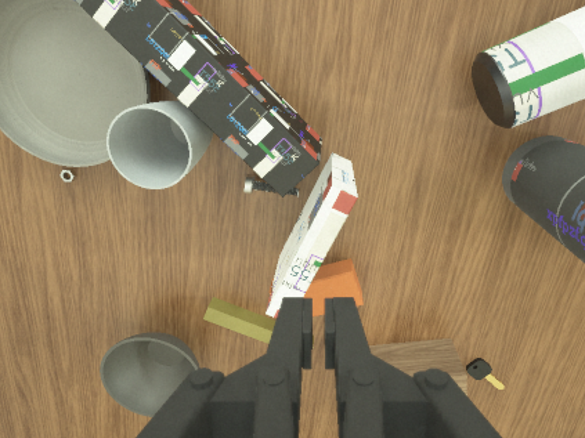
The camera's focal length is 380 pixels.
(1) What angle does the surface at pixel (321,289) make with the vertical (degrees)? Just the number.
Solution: 89
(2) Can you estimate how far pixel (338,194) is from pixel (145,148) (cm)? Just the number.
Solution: 13.4
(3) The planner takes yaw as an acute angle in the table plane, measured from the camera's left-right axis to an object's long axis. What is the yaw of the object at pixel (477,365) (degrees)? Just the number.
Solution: 40
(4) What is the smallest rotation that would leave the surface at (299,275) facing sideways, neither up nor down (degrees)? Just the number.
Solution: 90
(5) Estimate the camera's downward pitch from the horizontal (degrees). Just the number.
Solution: 65
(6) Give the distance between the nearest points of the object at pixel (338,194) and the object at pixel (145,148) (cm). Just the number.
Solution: 7.9
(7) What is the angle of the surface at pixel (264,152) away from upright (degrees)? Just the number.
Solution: 90
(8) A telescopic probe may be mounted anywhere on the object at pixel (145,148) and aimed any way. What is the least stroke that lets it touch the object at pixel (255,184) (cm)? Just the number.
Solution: 3.6
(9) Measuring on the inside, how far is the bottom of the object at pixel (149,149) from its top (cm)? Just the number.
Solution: 7.2
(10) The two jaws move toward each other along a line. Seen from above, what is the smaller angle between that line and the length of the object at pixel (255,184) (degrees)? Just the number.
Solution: 10
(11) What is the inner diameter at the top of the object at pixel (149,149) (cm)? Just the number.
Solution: 4.6
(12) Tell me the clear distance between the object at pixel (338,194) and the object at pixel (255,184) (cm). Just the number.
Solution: 0.9
